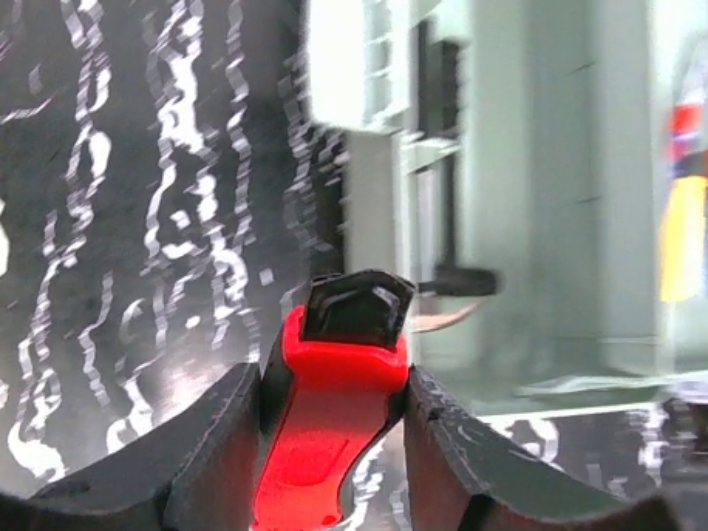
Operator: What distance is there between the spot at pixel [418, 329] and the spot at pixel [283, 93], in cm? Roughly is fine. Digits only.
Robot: 19
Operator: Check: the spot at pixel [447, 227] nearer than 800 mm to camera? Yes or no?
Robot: Yes.
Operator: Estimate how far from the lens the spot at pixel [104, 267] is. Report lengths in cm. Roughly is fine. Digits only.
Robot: 37
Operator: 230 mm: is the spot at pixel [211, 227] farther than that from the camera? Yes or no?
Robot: Yes.
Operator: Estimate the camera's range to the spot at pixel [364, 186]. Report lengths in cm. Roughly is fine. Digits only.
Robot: 41
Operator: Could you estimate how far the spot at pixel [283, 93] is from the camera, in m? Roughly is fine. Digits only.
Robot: 0.44
